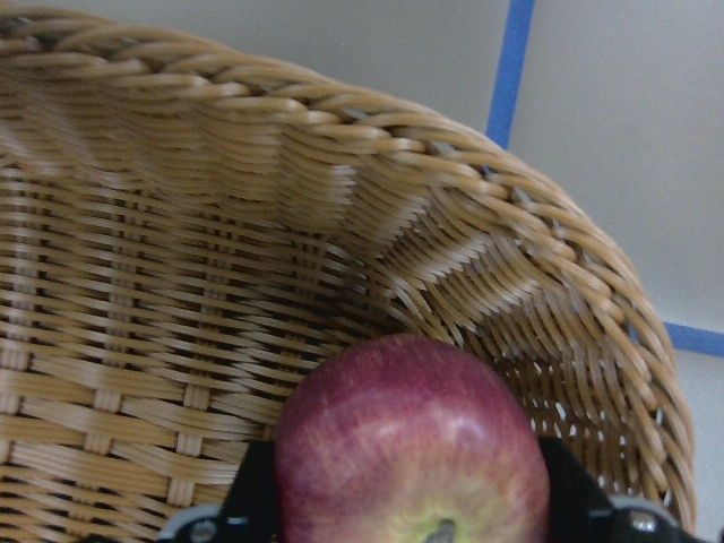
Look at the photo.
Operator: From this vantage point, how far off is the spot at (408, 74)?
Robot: 20.6 cm
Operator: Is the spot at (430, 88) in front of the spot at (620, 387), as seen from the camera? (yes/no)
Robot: no
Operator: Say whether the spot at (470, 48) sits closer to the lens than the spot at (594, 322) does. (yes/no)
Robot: no
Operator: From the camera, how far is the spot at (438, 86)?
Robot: 20.7 cm
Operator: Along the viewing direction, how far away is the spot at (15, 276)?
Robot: 18.3 cm
